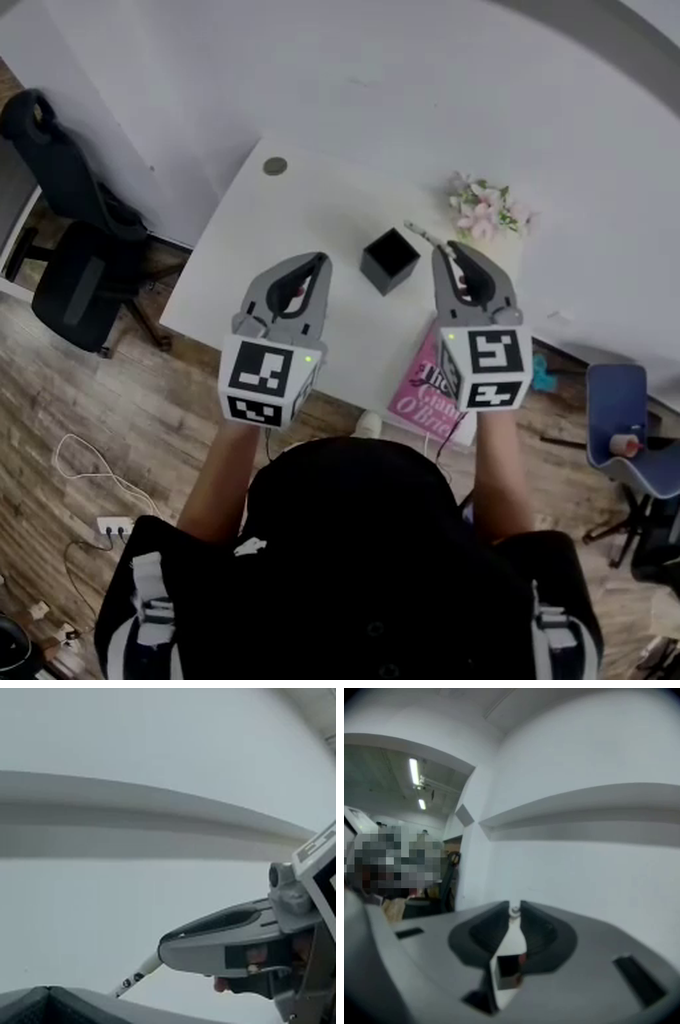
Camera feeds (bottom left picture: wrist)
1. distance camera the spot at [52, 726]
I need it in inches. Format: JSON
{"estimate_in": 17}
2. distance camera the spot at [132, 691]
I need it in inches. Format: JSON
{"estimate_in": 25}
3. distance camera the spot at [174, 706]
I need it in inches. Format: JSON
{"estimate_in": 29}
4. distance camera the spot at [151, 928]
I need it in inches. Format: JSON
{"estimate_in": 27}
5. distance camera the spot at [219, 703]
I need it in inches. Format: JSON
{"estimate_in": 38}
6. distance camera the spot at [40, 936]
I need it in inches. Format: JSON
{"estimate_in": 18}
